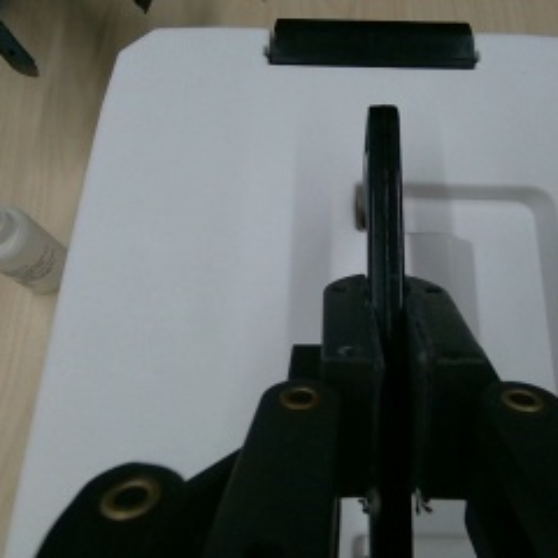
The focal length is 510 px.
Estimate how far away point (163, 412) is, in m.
0.129
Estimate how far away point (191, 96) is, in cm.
16.5
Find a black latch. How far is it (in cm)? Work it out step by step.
Pixel: (373, 45)
Opposite edges: (271, 41), (473, 46)
Size in pixels = sqrt((473 - 271)**2 + (46 - 41)**2) = 202 px
Physical size ~ 6.8 cm
Depth = focal length * physical size / size in pixels = 510 * 6.8 / 202 = 17.2 cm
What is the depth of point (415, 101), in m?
0.168
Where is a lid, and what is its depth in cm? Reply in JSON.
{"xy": [210, 233], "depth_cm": 14.8}
